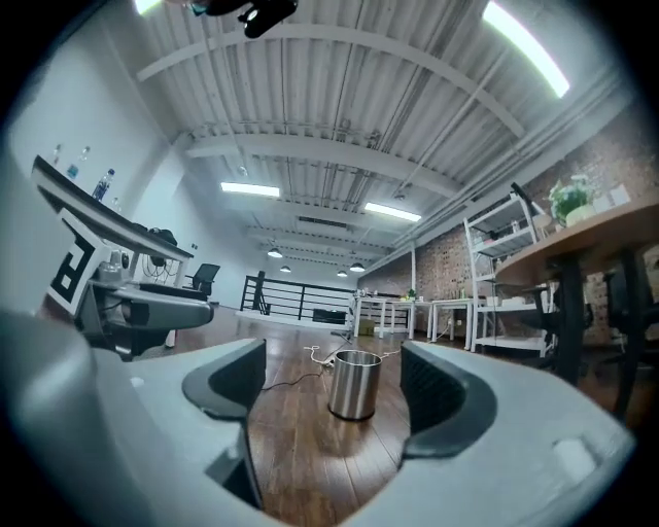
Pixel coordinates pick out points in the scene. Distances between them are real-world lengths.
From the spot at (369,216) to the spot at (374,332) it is 2912 mm.
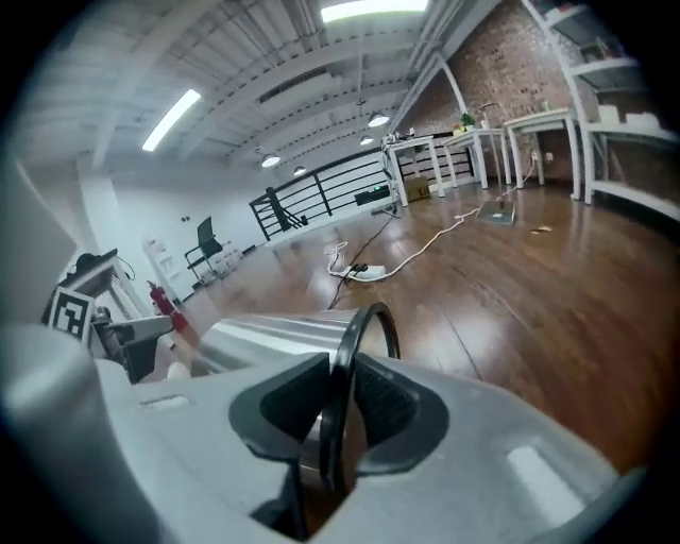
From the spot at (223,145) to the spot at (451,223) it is 5097 mm.
